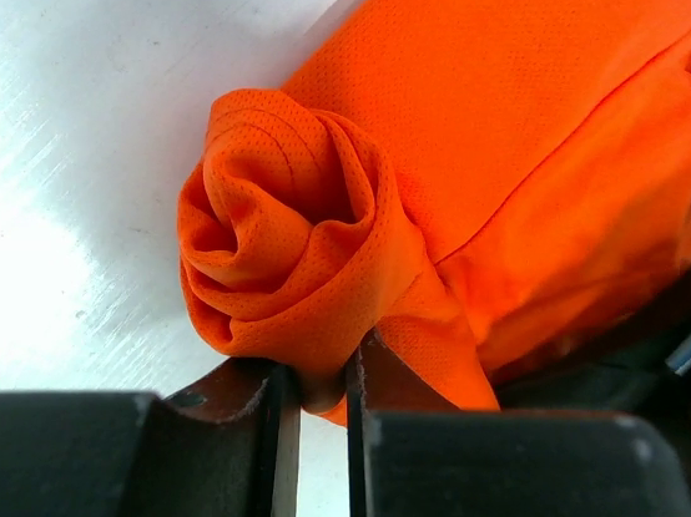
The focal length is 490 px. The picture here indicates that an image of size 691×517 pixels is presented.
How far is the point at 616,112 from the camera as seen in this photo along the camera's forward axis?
162 millimetres

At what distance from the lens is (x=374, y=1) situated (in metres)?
0.117

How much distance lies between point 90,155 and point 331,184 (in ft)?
0.180

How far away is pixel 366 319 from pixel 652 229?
15.2 cm

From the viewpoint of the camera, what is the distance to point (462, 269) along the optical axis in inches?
6.57

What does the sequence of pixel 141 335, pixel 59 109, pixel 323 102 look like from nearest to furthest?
1. pixel 59 109
2. pixel 323 102
3. pixel 141 335

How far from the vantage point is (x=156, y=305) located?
0.139 metres

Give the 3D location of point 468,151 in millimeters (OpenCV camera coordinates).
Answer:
(36, -32, 144)

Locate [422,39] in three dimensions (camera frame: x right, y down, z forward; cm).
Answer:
(2.0, -5.7, 12.4)

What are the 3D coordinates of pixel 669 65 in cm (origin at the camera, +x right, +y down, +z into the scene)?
(11.0, -6.6, 16.2)

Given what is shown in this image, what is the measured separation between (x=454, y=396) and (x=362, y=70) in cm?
11.0

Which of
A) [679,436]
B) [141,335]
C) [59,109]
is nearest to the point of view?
[59,109]

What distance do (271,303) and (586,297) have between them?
15.8 cm

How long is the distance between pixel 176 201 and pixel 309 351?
55 millimetres

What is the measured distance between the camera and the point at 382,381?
86 millimetres

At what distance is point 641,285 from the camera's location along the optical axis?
0.216 metres

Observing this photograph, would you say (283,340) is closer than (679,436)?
Yes

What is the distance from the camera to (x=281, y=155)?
0.346 feet

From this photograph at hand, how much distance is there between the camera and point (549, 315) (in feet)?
0.676

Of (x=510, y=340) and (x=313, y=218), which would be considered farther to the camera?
(x=510, y=340)

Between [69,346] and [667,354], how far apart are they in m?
0.228

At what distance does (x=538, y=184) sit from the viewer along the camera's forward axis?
162mm

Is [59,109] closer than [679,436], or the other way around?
[59,109]
